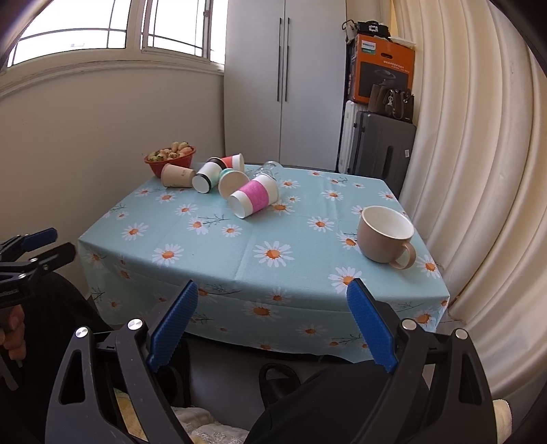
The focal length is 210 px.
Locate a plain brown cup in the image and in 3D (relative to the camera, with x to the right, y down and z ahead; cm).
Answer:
[178,176], at (-25.7, -14.0, 53.2)

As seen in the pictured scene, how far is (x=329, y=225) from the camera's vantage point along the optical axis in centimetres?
42.4

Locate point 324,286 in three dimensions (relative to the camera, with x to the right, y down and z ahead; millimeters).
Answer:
(80, 88, 297)

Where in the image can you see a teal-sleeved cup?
(233,182)

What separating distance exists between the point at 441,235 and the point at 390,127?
27.93 inches

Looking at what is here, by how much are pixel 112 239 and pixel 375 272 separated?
1.715 ft

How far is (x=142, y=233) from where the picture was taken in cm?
38.4

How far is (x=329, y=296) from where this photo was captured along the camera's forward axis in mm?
285

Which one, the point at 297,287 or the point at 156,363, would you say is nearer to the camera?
the point at 156,363

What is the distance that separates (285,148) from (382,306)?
1826mm

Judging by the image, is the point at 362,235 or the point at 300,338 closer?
the point at 362,235

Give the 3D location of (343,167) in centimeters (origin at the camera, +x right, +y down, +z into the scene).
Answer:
(59.7, -48.9, 160.0)

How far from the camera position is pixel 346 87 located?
1.353 meters

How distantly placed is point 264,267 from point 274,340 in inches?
7.21

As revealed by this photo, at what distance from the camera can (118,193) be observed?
757 mm

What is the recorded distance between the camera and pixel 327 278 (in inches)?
12.15

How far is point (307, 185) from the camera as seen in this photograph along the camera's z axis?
58.9cm

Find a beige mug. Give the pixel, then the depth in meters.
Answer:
[388,239], 0.286 meters

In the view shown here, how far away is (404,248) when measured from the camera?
29.3 cm

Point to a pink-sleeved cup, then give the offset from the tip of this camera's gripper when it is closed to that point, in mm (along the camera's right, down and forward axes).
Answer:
[255,199], offset (-33, -92, 292)

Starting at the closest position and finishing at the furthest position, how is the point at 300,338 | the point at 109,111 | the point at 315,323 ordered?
the point at 315,323 < the point at 300,338 < the point at 109,111

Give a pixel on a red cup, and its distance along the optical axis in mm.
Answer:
(234, 161), 577 mm

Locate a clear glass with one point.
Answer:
(271, 169)
